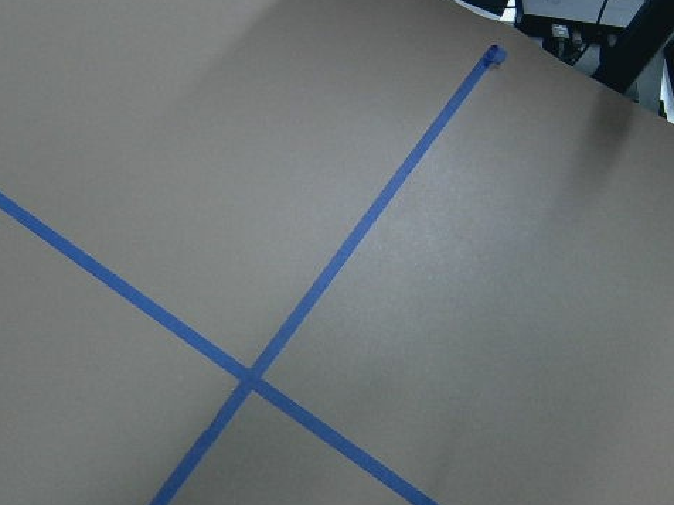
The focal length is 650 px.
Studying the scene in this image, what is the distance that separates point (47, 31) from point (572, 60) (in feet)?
1.66

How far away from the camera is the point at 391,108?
568 mm

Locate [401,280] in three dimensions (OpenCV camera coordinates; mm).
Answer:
(49, 22, 507)

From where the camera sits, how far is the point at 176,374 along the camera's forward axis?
0.46 m

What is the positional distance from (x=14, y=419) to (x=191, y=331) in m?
0.13

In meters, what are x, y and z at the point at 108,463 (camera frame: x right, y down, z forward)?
(-0.152, 0.140, 0.433)

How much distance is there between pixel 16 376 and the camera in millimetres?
447

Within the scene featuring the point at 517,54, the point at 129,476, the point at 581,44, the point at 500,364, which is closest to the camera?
the point at 129,476

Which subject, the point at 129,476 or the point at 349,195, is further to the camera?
the point at 349,195

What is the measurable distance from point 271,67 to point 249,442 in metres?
0.32

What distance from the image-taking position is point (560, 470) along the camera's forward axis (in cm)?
46.5

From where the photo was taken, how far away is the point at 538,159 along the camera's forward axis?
22.21 inches

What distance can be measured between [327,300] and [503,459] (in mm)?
166

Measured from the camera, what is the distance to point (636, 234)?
546 mm

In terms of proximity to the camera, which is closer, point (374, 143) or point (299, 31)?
point (374, 143)

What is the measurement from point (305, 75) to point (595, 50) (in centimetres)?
31.9

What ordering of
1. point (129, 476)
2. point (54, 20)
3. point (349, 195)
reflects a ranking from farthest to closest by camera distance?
point (54, 20) > point (349, 195) > point (129, 476)

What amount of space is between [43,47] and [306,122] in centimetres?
23.7

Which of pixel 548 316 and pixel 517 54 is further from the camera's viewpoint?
pixel 517 54

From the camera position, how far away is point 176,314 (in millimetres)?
477

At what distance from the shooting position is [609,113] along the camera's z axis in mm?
591

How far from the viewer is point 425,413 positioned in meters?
0.47

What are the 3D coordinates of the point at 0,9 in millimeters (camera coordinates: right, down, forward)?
(-297, -216, 564)
